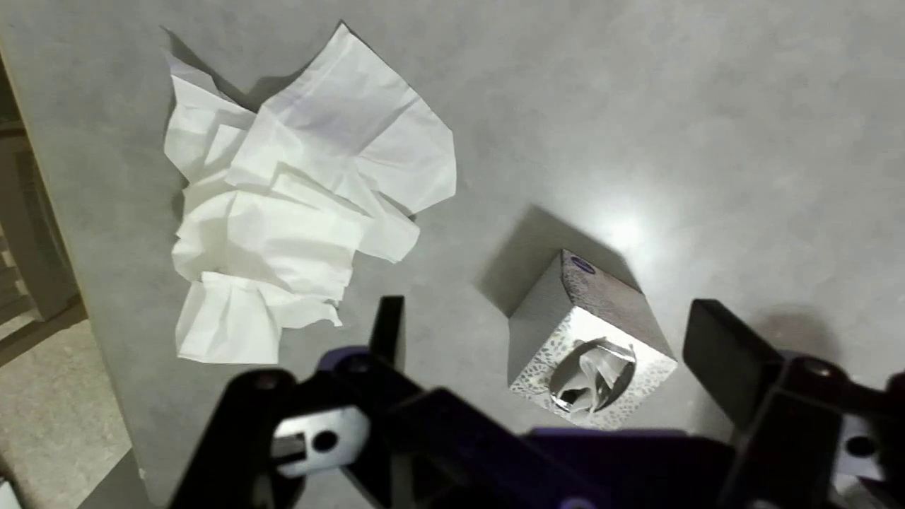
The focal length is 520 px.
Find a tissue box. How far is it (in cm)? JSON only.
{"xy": [580, 308], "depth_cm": 45.4}
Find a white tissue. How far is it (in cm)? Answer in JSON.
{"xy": [306, 172], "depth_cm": 53.5}
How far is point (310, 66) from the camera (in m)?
0.525
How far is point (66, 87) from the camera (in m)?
0.578
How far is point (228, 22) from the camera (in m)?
0.523
